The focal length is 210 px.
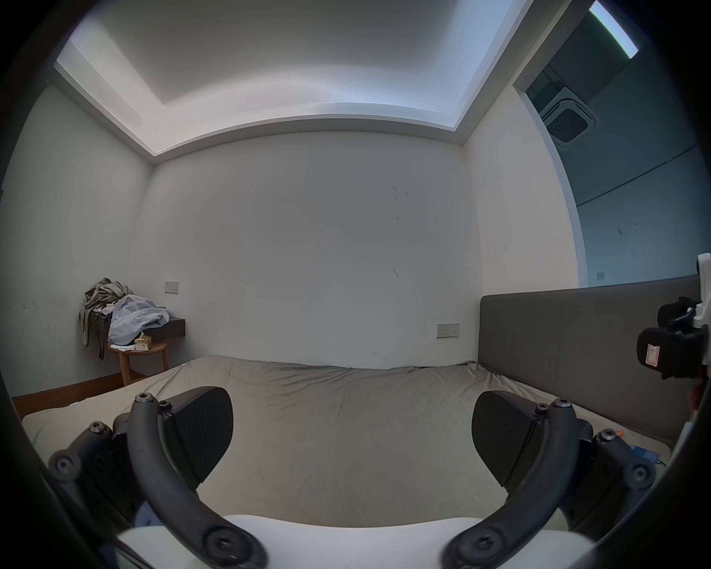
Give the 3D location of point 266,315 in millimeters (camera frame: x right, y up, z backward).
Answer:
(-604, -210, -1367)

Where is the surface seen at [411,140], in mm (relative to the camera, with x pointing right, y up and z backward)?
(476, 1231, -1519)

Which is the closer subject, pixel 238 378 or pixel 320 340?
pixel 238 378

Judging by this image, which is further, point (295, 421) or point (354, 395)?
point (354, 395)

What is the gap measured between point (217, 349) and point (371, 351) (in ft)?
3.715

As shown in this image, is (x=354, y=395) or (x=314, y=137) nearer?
(x=354, y=395)

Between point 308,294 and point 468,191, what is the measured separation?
4.902 feet

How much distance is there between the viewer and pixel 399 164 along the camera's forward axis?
1494 millimetres

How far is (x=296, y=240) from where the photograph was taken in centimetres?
141.9

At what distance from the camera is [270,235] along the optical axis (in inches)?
55.77

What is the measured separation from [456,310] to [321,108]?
198.9cm

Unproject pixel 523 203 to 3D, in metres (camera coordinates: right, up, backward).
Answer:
(0.991, 0.477, -0.941)

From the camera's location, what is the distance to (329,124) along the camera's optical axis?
1428 millimetres

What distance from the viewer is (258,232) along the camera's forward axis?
1.415 meters

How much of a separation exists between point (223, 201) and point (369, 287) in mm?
1347

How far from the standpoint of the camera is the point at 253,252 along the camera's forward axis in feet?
4.598

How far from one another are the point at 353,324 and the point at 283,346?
0.500 metres

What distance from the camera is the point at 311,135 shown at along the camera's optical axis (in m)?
1.501

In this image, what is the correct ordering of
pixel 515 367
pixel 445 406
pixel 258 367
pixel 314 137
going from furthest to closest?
pixel 314 137
pixel 258 367
pixel 515 367
pixel 445 406

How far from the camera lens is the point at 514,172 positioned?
97.0 cm

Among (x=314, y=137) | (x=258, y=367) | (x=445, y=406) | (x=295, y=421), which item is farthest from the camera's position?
(x=314, y=137)

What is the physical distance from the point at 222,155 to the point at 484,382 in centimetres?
264.6

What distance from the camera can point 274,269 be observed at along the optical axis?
1.396 meters
